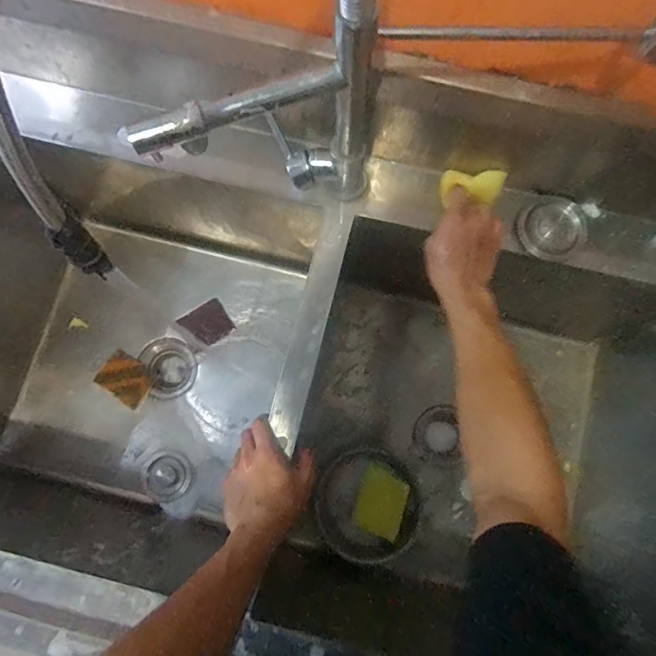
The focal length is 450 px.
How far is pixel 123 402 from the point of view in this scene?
32.88 inches

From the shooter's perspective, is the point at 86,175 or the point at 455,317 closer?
the point at 455,317

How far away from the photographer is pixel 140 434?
819 mm

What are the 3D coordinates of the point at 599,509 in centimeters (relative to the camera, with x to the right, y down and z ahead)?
(44.0, 29.4, 72.7)

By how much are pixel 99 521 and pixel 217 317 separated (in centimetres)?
40.5

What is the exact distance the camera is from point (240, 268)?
2.868 ft

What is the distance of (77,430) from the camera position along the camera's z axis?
2.654ft

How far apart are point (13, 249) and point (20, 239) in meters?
0.018

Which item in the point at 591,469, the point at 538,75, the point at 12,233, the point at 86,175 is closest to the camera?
the point at 538,75

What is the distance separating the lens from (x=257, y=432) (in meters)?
0.539

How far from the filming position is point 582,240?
56.7 centimetres

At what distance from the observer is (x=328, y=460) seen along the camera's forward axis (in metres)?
0.805

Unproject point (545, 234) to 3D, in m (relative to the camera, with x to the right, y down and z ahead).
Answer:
(0.281, -0.121, 0.580)

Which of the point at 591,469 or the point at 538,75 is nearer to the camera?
the point at 538,75

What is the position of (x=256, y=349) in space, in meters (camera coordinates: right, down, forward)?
(-0.137, 0.042, 0.863)

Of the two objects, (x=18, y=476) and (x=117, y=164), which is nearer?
(x=18, y=476)

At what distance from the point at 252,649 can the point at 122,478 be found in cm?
41.8

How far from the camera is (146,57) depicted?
2.068 ft

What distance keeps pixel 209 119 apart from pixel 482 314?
32.2cm

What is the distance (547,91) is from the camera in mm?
459

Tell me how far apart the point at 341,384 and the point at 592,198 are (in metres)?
0.495

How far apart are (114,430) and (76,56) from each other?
0.594m

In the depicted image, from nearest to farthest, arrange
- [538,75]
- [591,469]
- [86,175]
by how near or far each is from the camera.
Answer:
[538,75] → [591,469] → [86,175]
